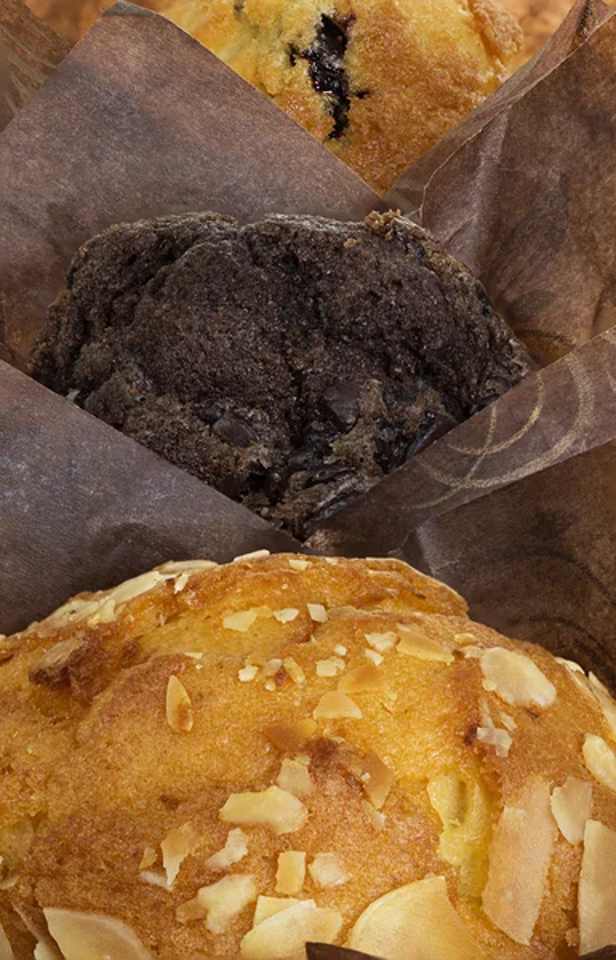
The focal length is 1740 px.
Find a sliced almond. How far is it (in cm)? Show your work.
Pixel: (520, 863)
Opposite edges: (511, 938), (536, 776)
Span in pixels = √((536 − 511)² + (938 − 776)²) = 164 px
True span ≈ 1.9 cm
Distance from the camera = focal length × true span / span in pixels = 1740 × 1.9 / 164 = 20.2 cm
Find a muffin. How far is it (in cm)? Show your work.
Pixel: (277, 352)
Opposite edges: (42, 338), (527, 367)
Span in pixels = √((527 − 42)² + (367 − 338)²) = 486 px
True span ≈ 7.6 cm
Distance from the camera = focal length × true span / span in pixels = 1740 × 7.6 / 486 = 27.2 cm
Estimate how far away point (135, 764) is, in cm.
20.5
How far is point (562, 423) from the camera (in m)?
0.257
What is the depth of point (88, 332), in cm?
28.4
